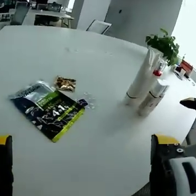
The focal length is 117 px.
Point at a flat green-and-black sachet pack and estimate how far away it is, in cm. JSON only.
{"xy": [48, 112], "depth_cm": 25.1}
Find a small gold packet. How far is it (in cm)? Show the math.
Pixel: (65, 83)
Endpoints: (55, 82), (75, 86)
Apparent size = √((75 - 55)² + (86 - 82)²) = 20 px
Actual size ≈ 6.2 cm
Distance = focal length · actual size / apparent size = 117 · 6.2 / 20 = 36.3 cm
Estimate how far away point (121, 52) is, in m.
0.804
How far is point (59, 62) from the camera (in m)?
0.450
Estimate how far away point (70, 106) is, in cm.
28.4
